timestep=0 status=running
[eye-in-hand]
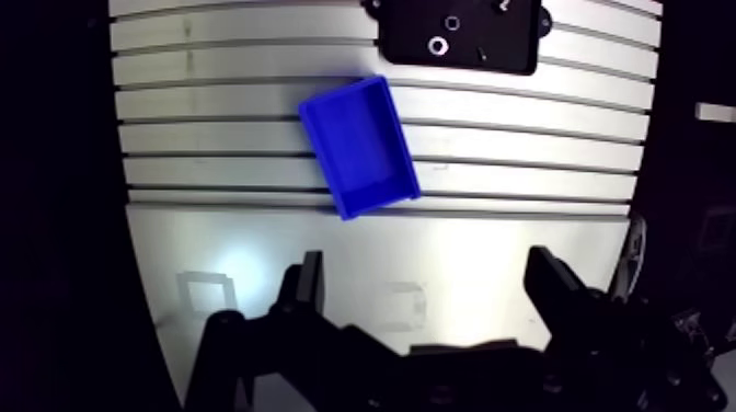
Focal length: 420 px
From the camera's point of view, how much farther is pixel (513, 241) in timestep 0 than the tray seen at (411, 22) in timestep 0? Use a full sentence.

Seen from the camera, pixel (513, 241) in timestep 0 lies further off than the tray seen at (411, 22) in timestep 0 by about 12.2 centimetres.

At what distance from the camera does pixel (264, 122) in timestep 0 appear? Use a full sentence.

The camera sees pixel (264, 122) in timestep 0 at a depth of 53.5 centimetres.

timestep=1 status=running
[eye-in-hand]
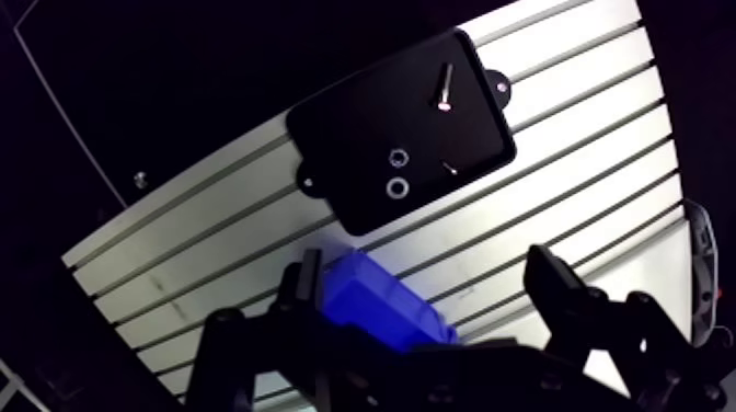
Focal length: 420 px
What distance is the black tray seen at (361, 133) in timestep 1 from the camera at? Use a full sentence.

The distance between the lens and the black tray seen at (361, 133) in timestep 1 is 41.6 centimetres.

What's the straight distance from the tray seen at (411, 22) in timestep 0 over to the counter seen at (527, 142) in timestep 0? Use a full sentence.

Measured in 3D, the distance from the tray seen at (411, 22) in timestep 0 to the counter seen at (527, 142) in timestep 0 is 22.8 centimetres.

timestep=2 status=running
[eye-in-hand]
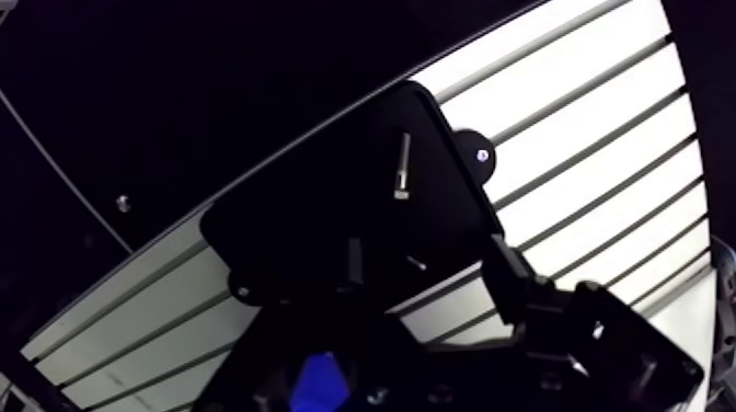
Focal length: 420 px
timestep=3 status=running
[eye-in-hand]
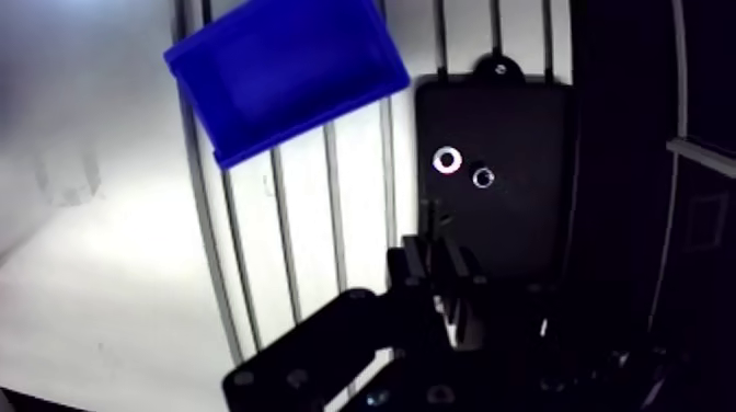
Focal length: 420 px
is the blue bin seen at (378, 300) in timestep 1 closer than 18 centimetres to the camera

No.

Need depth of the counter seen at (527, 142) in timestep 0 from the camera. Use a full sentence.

The counter seen at (527, 142) in timestep 0 sits 54.2 centimetres from the camera.

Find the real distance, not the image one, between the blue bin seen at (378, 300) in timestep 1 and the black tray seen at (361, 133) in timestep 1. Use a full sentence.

The blue bin seen at (378, 300) in timestep 1 and the black tray seen at (361, 133) in timestep 1 are 16.7 centimetres apart.

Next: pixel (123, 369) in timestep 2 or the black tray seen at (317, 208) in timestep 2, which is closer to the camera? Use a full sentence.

When pixel (123, 369) in timestep 2 and the black tray seen at (317, 208) in timestep 2 are compared by distance to the camera, the closer is the black tray seen at (317, 208) in timestep 2.

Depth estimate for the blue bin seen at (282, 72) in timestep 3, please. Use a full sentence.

Relative to the camera, the blue bin seen at (282, 72) in timestep 3 sits at a depth of 34.4 centimetres.

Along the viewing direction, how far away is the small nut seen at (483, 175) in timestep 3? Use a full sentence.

The scene depth at the small nut seen at (483, 175) in timestep 3 is 36.1 centimetres.

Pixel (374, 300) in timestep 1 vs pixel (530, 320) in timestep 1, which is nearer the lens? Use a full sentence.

Depth-wise, of pixel (374, 300) in timestep 1 and pixel (530, 320) in timestep 1, the nearer is pixel (374, 300) in timestep 1.

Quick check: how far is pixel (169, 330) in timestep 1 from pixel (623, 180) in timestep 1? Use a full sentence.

The estimated distance from pixel (623, 180) in timestep 1 to pixel (169, 330) in timestep 1 is 62.0 centimetres.

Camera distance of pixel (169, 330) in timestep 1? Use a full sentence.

Pixel (169, 330) in timestep 1 lies at roughly 51.6 centimetres from the camera.

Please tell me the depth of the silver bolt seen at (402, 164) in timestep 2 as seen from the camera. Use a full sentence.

The distance between the camera and the silver bolt seen at (402, 164) in timestep 2 comes out to 29.5 centimetres.

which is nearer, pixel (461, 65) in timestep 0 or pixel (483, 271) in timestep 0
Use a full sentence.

From the camera's viewpoint, the closer of pixel (461, 65) in timestep 0 and pixel (483, 271) in timestep 0 is pixel (461, 65) in timestep 0.

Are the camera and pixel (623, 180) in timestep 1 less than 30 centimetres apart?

No.

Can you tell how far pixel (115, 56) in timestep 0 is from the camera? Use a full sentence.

Along the camera's viewing axis, pixel (115, 56) in timestep 0 is 49.9 centimetres out.

